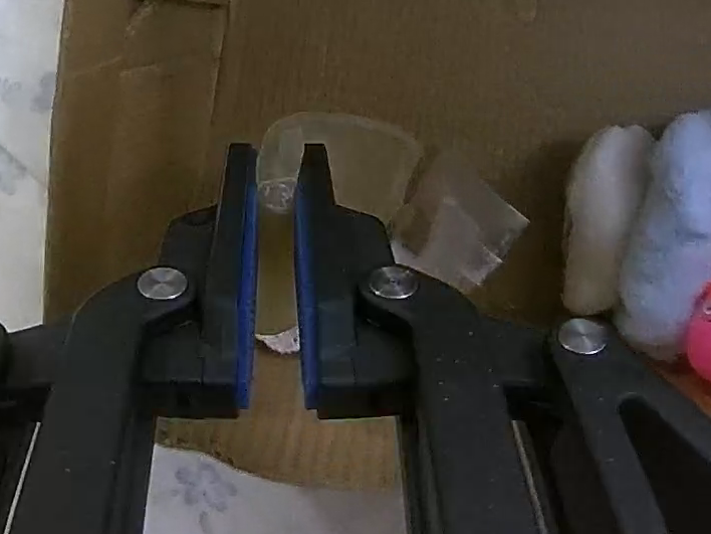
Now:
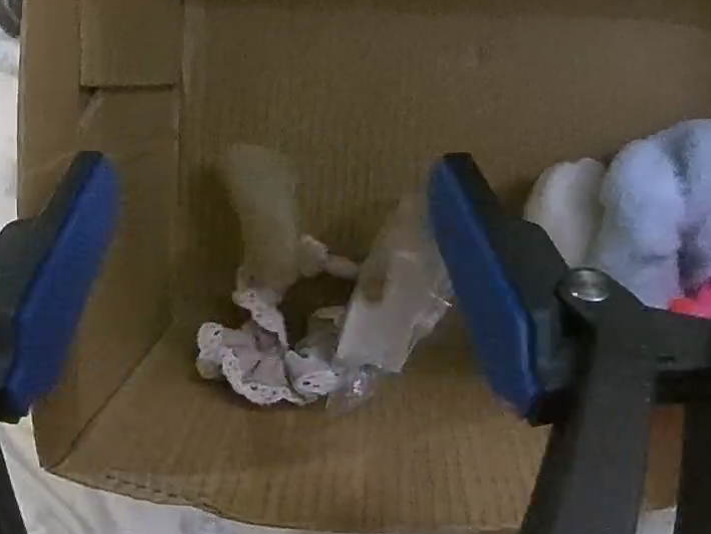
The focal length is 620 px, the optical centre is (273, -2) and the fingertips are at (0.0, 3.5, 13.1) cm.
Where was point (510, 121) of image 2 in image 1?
[562, 77]
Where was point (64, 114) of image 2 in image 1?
[112, 18]
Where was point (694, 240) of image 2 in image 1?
out of view
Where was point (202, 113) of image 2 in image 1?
[246, 37]
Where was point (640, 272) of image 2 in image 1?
[680, 248]
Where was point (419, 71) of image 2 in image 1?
[472, 18]
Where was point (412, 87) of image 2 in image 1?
[466, 32]
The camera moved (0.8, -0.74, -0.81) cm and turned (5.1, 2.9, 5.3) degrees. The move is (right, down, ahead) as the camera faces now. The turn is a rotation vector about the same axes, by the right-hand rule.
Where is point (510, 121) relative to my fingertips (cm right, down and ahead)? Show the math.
Match in image 1: (562, 77)
Lens distortion: too large to triangulate
Estimated depth ~ 20.2 cm
Right of the camera ~ 8.3 cm
Down from the camera ~ 4.3 cm
From the fingertips = (right, down, depth) - fingertips = (8.3, 4.3, 20.2) - (0.0, 3.5, 13.1) = (8.3, 0.8, 7.1) cm
Would closing now pinch that exact spot? no
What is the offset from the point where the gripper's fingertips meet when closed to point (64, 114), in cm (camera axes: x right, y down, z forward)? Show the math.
Match in image 1: (112, 18)
Lens distortion: too large to triangulate
Estimated depth ~ 13.7 cm
Right of the camera ~ -4.9 cm
Down from the camera ~ 2.7 cm
From the fingertips = (right, down, depth) - fingertips = (-4.9, 2.7, 13.7) - (0.0, 3.5, 13.1) = (-4.9, -0.8, 0.6) cm
Would closing now pinch that exact spot? maybe
